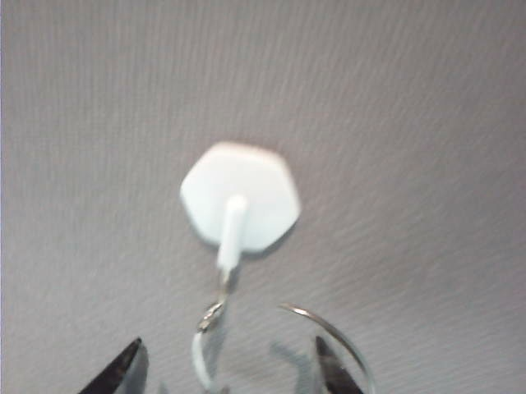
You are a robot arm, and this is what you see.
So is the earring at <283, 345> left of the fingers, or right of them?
Right
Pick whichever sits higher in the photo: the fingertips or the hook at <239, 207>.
The hook at <239, 207>
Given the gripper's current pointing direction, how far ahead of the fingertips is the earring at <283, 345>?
14 millimetres
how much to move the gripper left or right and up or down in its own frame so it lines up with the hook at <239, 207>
Right: 1 millimetre, then up: 30 millimetres
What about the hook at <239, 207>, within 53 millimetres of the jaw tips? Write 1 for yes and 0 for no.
1
